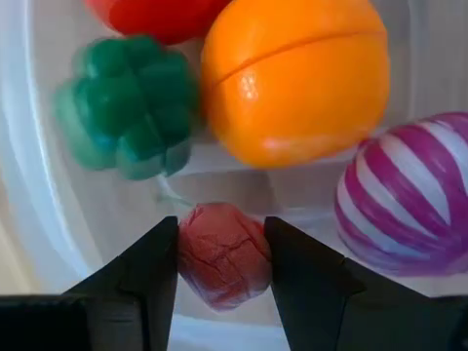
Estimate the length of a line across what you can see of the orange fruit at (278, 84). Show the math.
Actual size ≈ 5.0 cm
Endpoints: (202, 84), (388, 84)
Size in pixels = 388 - 202 = 186 px
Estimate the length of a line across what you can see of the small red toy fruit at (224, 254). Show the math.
Actual size ≈ 3.1 cm
Endpoints: (224, 203), (224, 310)
Size in pixels = 310 - 203 = 107 px
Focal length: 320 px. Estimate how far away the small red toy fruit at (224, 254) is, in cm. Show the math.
Depth = focal length · actual size / size in pixels = 320 · 3.1 / 107 = 9.3 cm
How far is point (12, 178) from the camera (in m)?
0.151
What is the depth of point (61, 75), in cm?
13.7
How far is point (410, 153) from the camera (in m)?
0.082
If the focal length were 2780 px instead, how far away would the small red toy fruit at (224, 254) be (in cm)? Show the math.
Depth = focal length · actual size / size in pixels = 2780 · 3.1 / 107 = 80.5 cm
